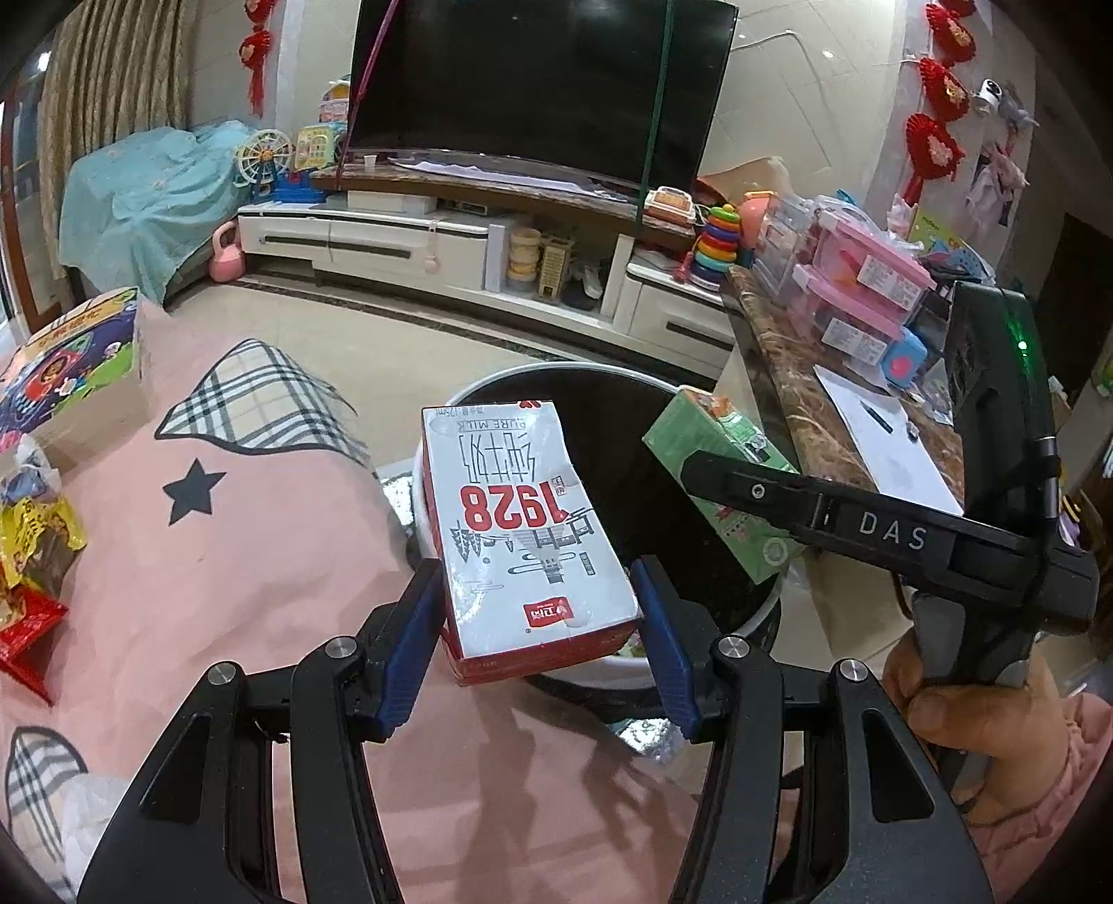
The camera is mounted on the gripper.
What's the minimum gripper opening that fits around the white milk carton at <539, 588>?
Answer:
45mm
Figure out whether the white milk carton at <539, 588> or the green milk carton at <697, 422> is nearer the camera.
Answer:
the white milk carton
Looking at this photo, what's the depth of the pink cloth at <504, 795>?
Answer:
126mm
